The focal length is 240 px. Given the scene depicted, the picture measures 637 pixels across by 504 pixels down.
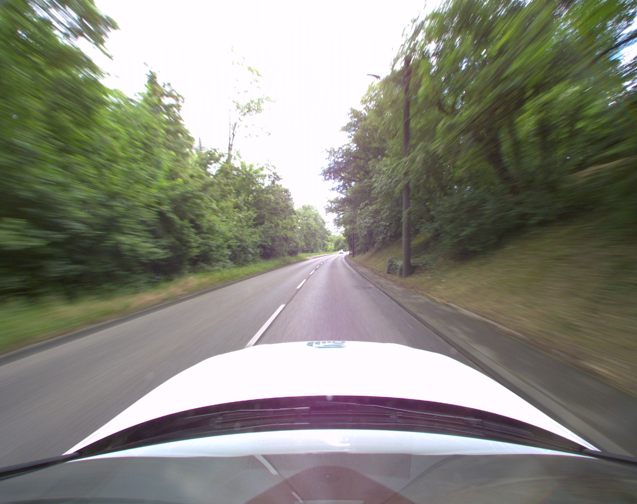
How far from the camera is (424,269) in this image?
34.9ft

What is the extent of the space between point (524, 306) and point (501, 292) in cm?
97

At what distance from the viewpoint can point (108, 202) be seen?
6.47m

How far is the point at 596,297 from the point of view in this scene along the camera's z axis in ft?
13.1

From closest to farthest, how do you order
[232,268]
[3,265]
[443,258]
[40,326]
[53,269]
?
[40,326], [3,265], [53,269], [443,258], [232,268]

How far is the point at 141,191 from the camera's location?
6865 mm

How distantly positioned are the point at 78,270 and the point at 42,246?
0.95 meters

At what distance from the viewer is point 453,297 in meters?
6.59

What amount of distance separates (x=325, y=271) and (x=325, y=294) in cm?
981

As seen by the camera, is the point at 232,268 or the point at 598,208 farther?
the point at 232,268

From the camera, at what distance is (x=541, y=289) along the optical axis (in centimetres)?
497

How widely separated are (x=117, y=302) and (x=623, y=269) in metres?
10.8

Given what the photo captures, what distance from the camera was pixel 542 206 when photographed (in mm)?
7114

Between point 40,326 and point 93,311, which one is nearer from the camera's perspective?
point 40,326

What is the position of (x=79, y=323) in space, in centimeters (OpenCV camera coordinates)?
(-473, 140, 464)

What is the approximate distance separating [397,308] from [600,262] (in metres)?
3.97

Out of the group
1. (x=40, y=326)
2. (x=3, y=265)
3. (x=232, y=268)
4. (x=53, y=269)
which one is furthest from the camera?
(x=232, y=268)

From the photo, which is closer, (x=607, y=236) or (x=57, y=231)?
(x=607, y=236)

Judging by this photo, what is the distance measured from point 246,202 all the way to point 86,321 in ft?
67.5

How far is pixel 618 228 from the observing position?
4.89 m

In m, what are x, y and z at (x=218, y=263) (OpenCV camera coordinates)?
(-5.81, 0.71, 13.22)

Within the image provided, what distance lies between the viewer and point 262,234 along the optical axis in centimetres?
2113

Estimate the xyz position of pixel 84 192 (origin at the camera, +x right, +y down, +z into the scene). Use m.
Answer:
(-6.08, -1.45, 6.08)
